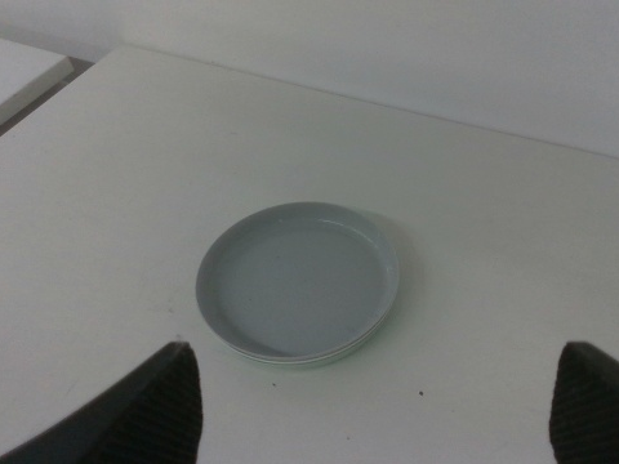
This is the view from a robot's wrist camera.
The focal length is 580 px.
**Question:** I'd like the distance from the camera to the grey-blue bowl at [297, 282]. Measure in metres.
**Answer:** 0.556 metres

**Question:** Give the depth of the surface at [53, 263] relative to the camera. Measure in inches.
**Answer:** 24.0 inches

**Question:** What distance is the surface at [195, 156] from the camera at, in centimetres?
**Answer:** 69.6 centimetres

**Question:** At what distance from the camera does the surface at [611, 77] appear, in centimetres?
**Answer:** 57.2 centimetres

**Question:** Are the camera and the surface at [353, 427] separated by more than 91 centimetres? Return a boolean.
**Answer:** false

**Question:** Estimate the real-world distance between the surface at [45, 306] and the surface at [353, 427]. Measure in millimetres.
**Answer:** 319 millimetres

